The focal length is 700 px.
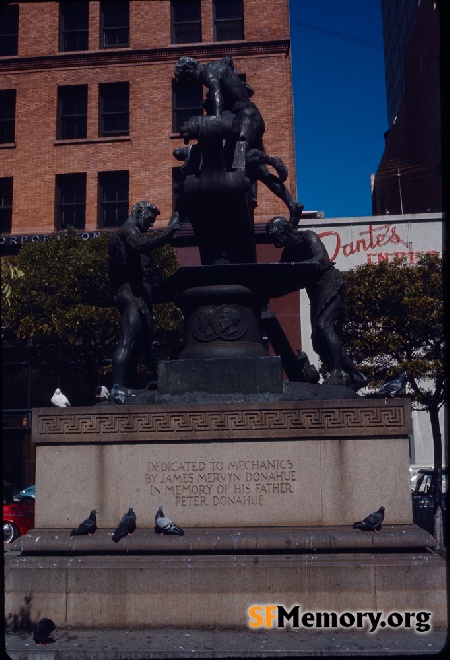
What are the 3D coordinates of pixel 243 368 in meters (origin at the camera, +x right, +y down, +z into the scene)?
(0.22, 0.46, 8.37)

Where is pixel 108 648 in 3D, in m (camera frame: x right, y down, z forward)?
(-1.04, 2.85, 6.21)

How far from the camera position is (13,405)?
107 feet

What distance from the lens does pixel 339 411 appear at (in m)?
7.59

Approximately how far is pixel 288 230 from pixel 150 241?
1867mm

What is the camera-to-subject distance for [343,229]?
114 feet

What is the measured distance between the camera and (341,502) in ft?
24.5

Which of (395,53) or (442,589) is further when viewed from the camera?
(395,53)

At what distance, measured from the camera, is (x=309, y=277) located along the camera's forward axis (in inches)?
360

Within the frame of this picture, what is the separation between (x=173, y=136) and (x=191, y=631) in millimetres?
28192

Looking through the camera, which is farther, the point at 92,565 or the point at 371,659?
the point at 92,565

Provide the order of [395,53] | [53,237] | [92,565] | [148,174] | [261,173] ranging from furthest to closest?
[395,53], [148,174], [53,237], [261,173], [92,565]

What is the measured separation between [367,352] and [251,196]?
13.2 metres

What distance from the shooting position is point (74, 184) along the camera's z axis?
1298 inches

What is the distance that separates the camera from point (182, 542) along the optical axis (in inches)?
280

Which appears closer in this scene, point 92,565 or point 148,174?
point 92,565

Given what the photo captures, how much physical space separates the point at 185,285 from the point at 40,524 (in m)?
3.44

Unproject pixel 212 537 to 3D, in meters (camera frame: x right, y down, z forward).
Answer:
(-0.13, 2.14, 7.17)

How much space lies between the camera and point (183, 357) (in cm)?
884

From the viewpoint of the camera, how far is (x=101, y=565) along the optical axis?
277 inches

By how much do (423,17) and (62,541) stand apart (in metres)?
37.8

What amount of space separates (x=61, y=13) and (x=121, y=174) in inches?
356

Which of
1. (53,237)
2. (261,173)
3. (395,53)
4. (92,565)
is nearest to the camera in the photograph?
(92,565)
